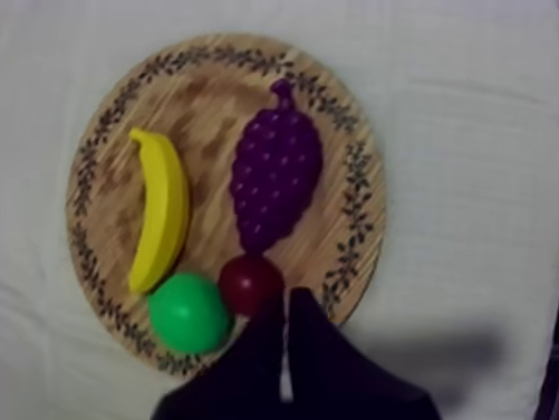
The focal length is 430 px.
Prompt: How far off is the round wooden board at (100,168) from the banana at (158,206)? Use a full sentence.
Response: The segment joining the banana at (158,206) and the round wooden board at (100,168) has a length of 107 millimeters.

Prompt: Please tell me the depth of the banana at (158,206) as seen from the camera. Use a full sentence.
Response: The camera is separated from the banana at (158,206) by 369 millimeters.

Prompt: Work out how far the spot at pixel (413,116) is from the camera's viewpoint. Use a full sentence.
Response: From the viewpoint of this photo, the spot at pixel (413,116) is 349 millimeters away.

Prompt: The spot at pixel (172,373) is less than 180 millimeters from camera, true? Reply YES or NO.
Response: NO

